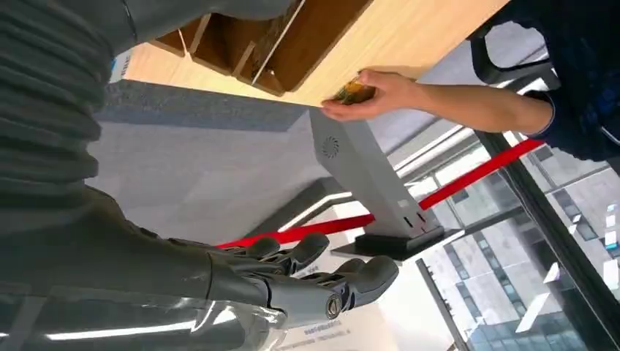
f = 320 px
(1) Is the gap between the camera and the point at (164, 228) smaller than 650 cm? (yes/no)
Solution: yes
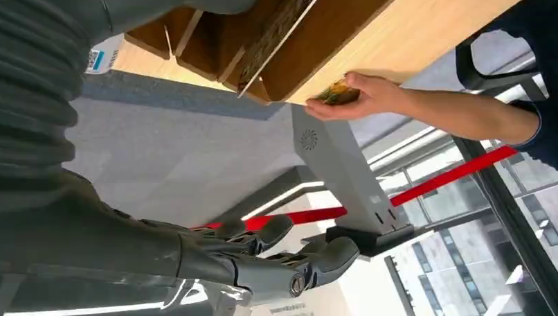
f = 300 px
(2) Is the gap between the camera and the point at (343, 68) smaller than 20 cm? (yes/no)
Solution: no
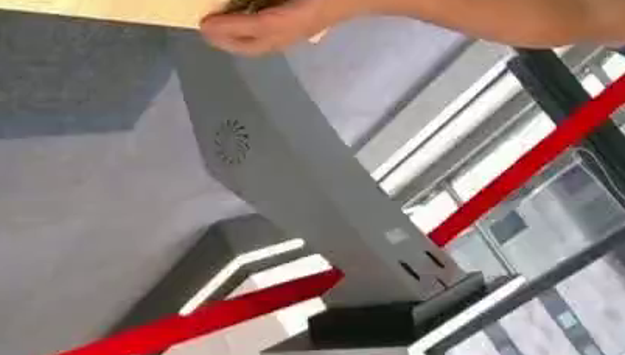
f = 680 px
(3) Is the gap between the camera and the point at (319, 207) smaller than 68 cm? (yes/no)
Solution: no
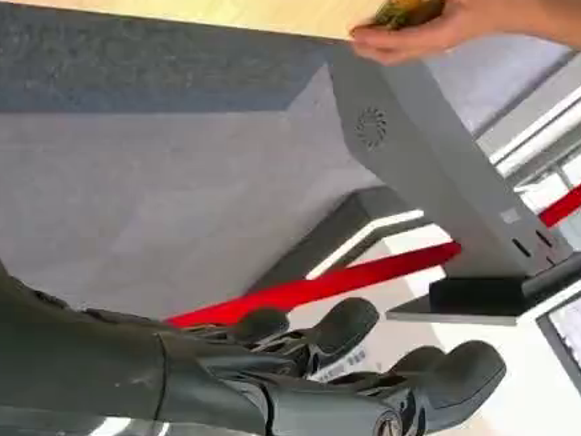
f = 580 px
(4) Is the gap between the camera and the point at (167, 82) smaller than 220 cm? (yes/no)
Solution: yes
